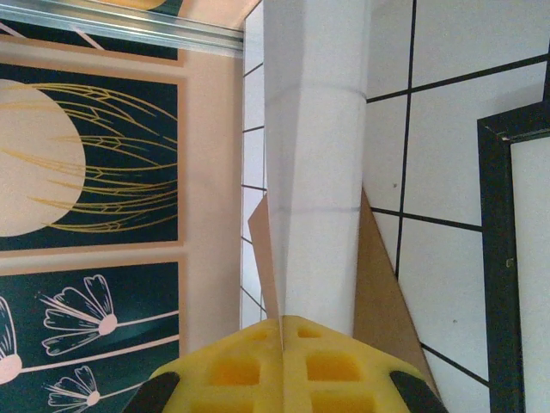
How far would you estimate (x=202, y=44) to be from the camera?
0.645 meters

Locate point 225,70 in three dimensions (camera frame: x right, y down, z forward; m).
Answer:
(-0.099, -0.280, 0.682)

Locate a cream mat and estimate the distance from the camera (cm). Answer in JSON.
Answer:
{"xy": [531, 284], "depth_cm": 19.3}

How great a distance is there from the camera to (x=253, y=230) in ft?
1.931

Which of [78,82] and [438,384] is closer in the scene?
[438,384]

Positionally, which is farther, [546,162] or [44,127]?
[44,127]

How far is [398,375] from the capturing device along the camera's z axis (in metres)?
0.061

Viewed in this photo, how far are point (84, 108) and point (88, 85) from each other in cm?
4.1

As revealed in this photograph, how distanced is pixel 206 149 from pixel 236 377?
0.643 m

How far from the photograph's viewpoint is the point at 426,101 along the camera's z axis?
254 mm

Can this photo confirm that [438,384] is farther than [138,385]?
No

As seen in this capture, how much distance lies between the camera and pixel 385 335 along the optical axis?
0.988ft

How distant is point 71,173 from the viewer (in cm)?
59.4

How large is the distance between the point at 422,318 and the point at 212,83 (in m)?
0.582

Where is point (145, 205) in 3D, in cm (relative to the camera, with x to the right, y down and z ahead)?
(-24.7, -0.9, 64.9)

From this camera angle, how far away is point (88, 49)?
0.581m

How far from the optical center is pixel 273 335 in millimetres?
78

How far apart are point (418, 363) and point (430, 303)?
53 mm
